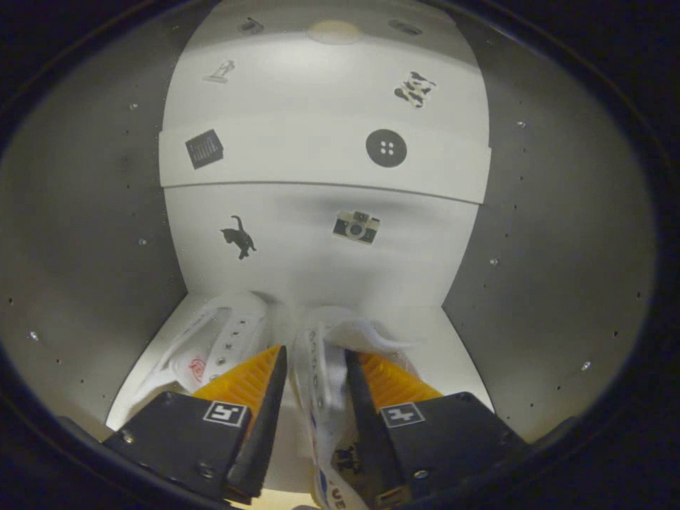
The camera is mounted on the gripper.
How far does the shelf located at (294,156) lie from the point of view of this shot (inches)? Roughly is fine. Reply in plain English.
7 inches or so.
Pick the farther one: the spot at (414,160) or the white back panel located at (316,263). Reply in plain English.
The white back panel located at (316,263), it's more distant.
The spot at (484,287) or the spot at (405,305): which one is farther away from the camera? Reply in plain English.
The spot at (405,305) sits farther back.
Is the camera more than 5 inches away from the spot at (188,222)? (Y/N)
Y
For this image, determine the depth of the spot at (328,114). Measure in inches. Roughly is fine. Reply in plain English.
Roughly 6 inches from the viewpoint.
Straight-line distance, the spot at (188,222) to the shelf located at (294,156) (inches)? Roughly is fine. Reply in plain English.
Roughly 5 inches.
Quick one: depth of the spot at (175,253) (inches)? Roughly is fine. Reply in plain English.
It's about 9 inches away.
